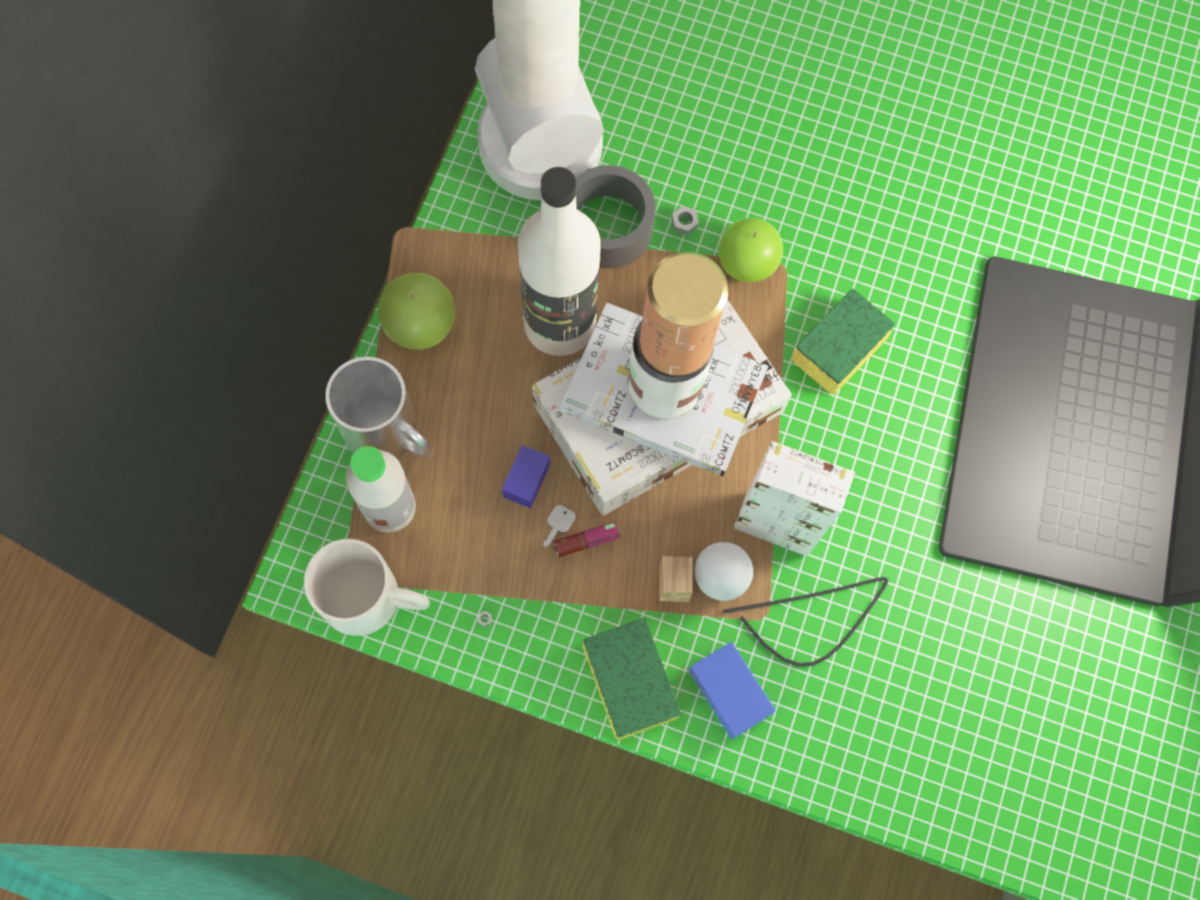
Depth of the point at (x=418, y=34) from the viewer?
2.12m.
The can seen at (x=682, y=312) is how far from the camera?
1.08m.
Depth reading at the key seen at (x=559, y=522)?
1.34m.
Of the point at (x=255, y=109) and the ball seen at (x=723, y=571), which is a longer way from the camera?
The point at (x=255, y=109).
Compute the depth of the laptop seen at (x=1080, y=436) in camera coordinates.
1.37m.
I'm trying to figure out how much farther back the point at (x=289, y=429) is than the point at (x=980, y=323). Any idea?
0.76m.
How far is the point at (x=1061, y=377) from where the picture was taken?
1.39m.
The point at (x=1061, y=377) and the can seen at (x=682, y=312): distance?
0.52m.
